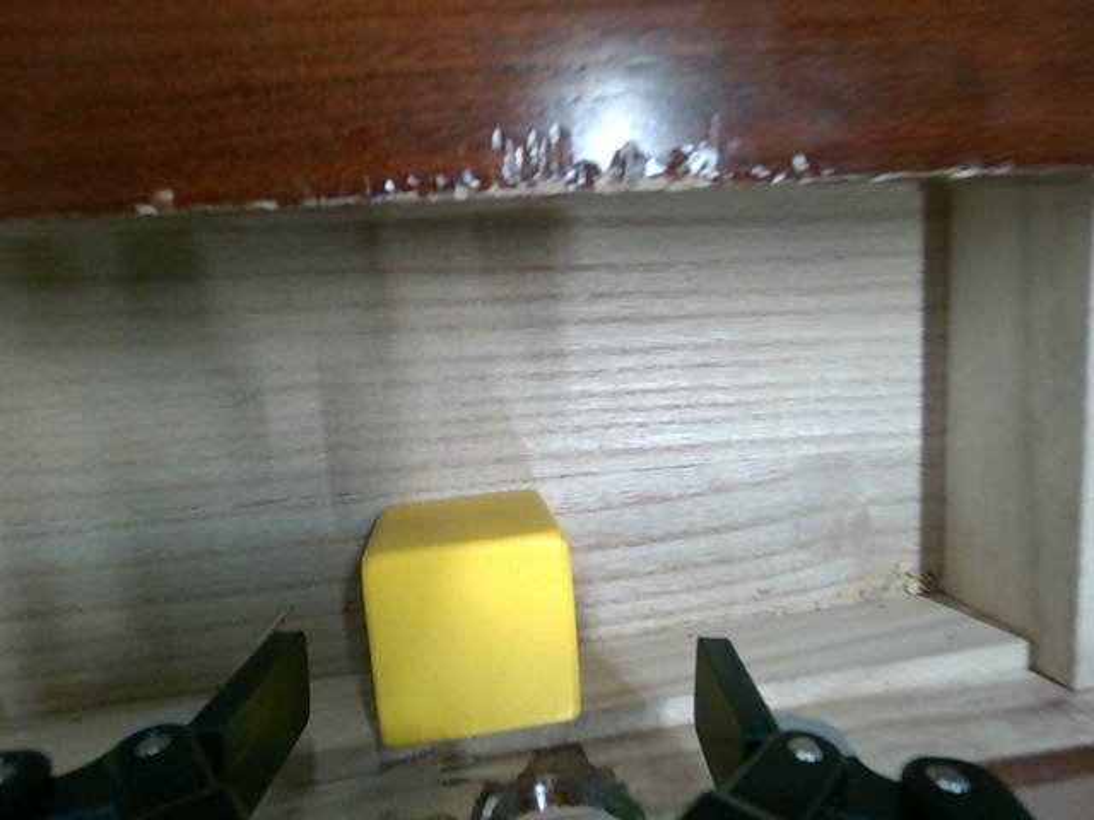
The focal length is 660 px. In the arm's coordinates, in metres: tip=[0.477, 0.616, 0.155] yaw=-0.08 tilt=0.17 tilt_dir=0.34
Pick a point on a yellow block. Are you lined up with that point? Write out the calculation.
Yellow block: pixel (472, 615)
Spot straight below the gripper: (507, 653)
Error right in the picture ≈ -0.009 m
Error up in the picture ≈ 0.011 m
Picture right, in the arm's axes = (cos(yaw), sin(yaw)) = (cos(-0.08), sin(-0.08)) = (0.997, -0.080)
Picture up, in the arm's axes = (-sin(yaw), cos(yaw)) = (0.080, 0.997)
Move = error right × picture right + error up × picture up = -0.009 × (0.997, -0.080) + 0.011 × (0.080, 0.997) = (-0.008, 0.012) m
Target = tip + move = (0.477, 0.616) + (-0.008, 0.012) = (0.469, 0.628) m
Distance to move = √((-0.008)² + 0.012²) = 0.014 m
Lined up (within 0.02 m)? 0.014 < 0.02, so yes
